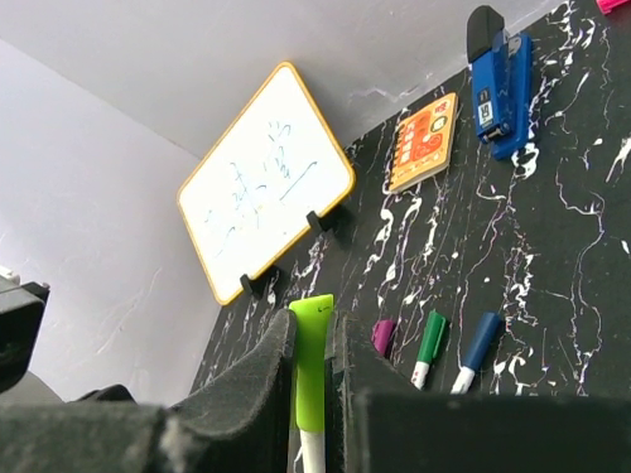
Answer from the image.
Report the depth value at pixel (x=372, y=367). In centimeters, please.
Roughly 9.4 cm from the viewpoint.
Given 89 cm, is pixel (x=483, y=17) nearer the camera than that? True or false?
true
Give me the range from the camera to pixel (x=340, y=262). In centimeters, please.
Approximately 56.7 cm.
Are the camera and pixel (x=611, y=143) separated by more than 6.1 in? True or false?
true
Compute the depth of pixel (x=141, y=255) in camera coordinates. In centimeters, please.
That's 80.2 cm.
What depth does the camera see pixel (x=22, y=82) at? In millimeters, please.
I'd estimate 777 mm.
